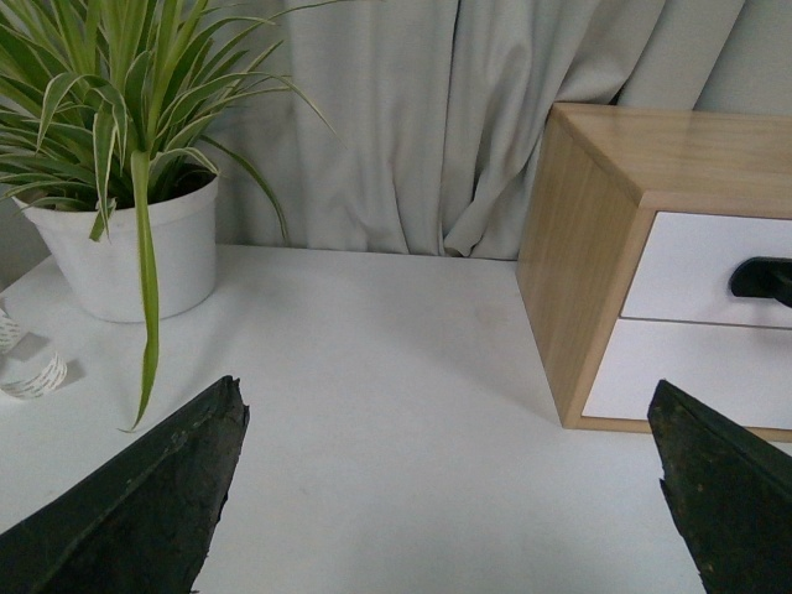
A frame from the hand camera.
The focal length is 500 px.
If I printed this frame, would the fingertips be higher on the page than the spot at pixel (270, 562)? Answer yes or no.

Yes.

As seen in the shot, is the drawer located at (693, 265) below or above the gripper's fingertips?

In the shot, the drawer located at (693, 265) is above the gripper's fingertips.

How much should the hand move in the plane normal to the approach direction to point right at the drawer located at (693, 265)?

The alignment correction needed for the drawer located at (693, 265) in the gripper's frame is 19.5 cm to the right and 7.5 cm down.

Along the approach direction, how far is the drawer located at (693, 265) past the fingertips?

Roughly 22.5 cm ahead of the tips.

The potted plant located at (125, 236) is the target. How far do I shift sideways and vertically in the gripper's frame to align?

To center the potted plant located at (125, 236) on the tool axis, the gripper moves 25.2 cm to the left and 10.0 cm down.

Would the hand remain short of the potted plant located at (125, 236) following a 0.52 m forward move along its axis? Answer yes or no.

No

